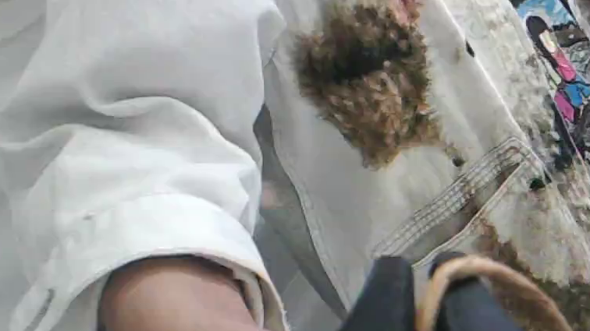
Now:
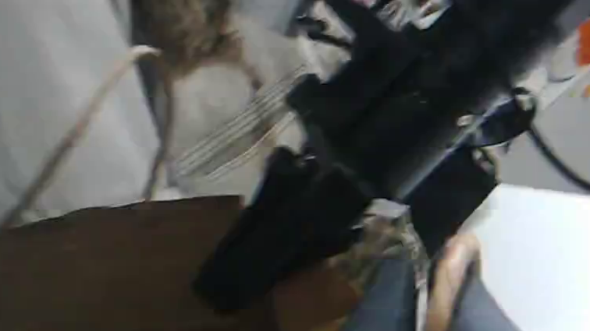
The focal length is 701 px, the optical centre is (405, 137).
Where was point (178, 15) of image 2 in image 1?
[375, 101]
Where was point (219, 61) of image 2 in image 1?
[419, 143]
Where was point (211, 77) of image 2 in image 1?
[412, 159]
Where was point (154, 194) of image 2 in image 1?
hidden
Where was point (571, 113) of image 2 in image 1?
out of view
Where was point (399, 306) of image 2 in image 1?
on the gripper
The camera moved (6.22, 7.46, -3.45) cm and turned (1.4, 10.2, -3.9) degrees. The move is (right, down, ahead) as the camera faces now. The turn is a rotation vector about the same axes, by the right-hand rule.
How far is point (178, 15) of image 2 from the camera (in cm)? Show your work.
Same point in image 1: (375, 101)
Lens distortion: small
Corrected for the turn = (375, 101) rotated by (-1.4, -10.2, 3.9) degrees = (250, 111)
Disparity in y = 111 - 15 = 96 px
Pixels from centre = 111 - 137 = -26 px
Depth = (focal length · move down - pixels from centre · move ahead) / disparity = (701 · 7.46 - (-26) · (-3.45)) / 96 = (5229.46 - 89.7) / 96 = 5139.76 / 96 = 53.5 cm
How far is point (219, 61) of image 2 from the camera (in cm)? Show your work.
Same point in image 1: (419, 143)
Lens distortion: small
Corrected for the turn = (419, 143) rotated by (-1.4, -10.2, 3.9) degrees = (292, 157)
Disparity in y = 157 - 61 = 96 px
Pixels from centre = 157 - 137 = 20 px
Depth = (focal length · move down - pixels from centre · move ahead) / disparity = (701 · 7.46 - 20 · (-3.45)) / 96 = (5229.46 - (-69)) / 96 = 5298.46 / 96 = 55.2 cm
